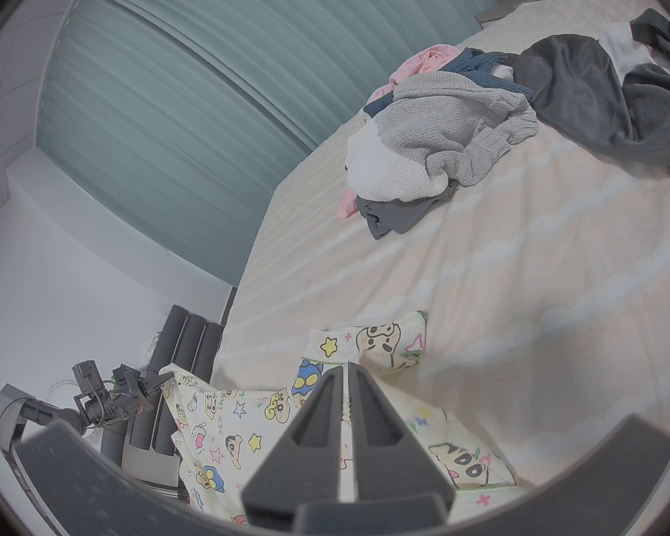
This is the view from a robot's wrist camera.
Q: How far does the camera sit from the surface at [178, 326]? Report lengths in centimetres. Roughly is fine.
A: 152 centimetres.
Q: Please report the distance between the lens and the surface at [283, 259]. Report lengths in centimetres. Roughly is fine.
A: 48 centimetres.
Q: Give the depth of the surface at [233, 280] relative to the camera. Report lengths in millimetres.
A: 2102 millimetres.
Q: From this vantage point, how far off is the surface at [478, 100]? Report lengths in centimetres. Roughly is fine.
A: 16 centimetres.
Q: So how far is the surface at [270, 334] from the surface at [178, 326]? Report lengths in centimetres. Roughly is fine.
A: 176 centimetres.
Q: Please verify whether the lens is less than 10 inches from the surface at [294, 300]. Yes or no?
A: No.
